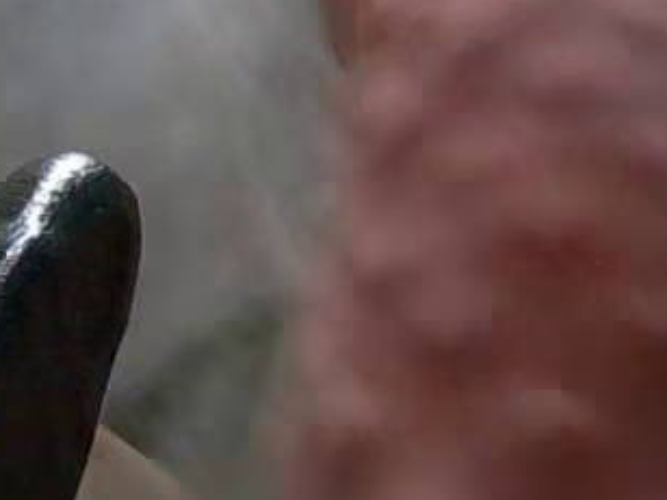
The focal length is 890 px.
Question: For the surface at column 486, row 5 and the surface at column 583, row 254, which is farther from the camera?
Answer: the surface at column 486, row 5

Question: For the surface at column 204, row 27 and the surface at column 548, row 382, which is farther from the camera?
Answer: the surface at column 204, row 27

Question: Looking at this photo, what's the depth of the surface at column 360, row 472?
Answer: 11.8 cm

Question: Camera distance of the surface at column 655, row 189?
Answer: 11.6 cm

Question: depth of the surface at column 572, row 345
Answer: 10.7 cm

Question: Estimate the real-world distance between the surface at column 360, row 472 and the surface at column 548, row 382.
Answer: 2.8 cm

